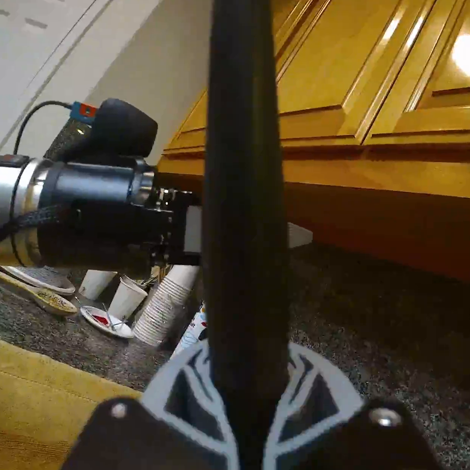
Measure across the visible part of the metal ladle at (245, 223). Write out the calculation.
Real size ≈ 1.9 cm
Opposite edges: (202, 226), (287, 221)
Size in pixels = √((287 − 202)² + (226 − 221)²) = 85 px
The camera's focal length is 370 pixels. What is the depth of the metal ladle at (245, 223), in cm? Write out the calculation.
Distance = focal length × real size ÷ size in pixels = 370 × 1.9 ÷ 85 = 8.3 cm
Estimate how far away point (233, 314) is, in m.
0.083
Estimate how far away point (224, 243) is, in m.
0.081
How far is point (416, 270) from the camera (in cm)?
68.9
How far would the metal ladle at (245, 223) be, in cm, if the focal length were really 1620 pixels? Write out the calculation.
Distance = focal length × real size ÷ size in pixels = 1620 × 1.9 ÷ 85 = 36.2 cm
